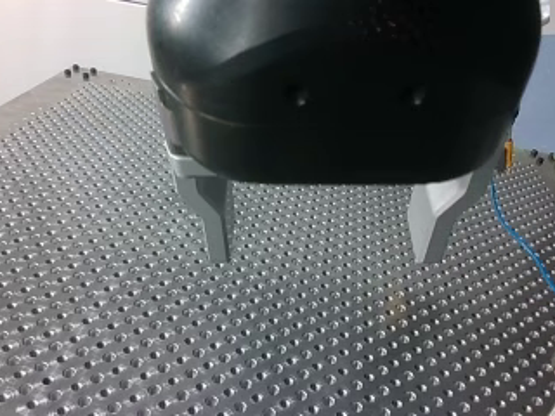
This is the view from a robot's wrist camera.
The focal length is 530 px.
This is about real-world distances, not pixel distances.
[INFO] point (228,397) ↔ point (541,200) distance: 21.6 inches
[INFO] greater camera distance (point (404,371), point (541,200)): Point (541,200)
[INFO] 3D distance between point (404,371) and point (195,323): 6.7 inches
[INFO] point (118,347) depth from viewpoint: 15.3 inches
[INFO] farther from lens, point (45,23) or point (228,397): Point (45,23)
